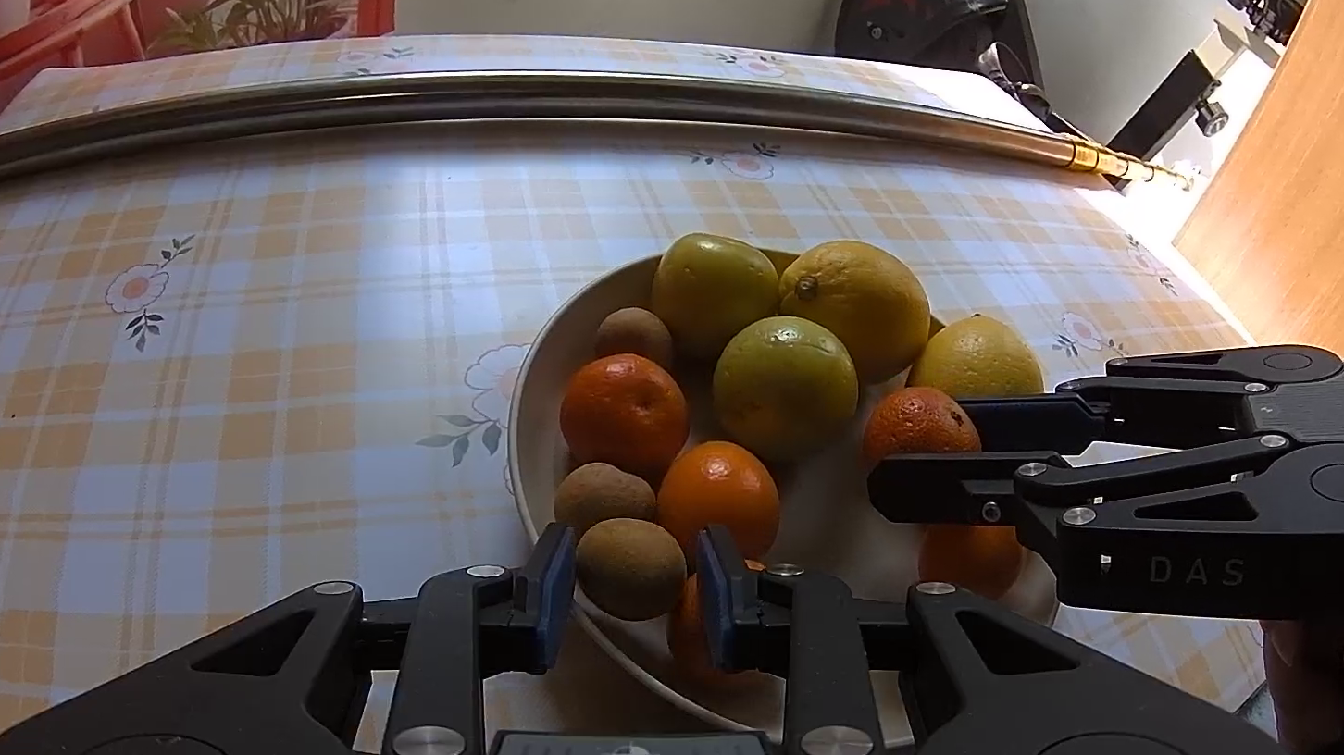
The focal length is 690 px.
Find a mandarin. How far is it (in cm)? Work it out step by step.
Pixel: (622, 413)
Endpoints: (564, 396), (688, 430)
Size in pixels = √((688 − 564)² + (430 − 396)²) = 129 px
Physical size ≈ 3.8 cm
Depth = focal length × physical size / size in pixels = 690 × 3.8 / 129 = 20.3 cm
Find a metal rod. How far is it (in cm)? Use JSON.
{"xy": [323, 104], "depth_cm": 31.7}
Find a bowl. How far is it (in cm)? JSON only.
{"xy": [832, 529], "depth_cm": 21.9}
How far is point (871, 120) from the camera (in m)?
0.418
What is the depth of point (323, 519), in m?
0.194
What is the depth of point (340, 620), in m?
0.084
